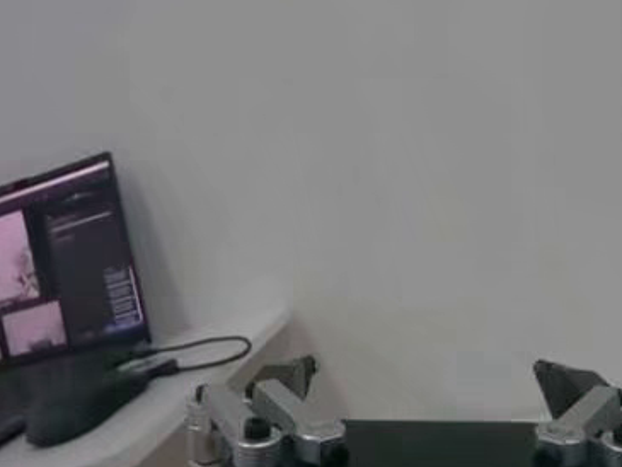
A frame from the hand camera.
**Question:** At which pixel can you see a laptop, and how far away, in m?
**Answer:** (19, 280), 0.813 m

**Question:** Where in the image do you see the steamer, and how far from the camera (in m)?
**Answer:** I can't tell, because I don't see any steamer.

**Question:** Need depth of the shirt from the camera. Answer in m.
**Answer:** I can't see the shirt here.

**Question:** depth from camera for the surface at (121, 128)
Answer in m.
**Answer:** ~0.765 m

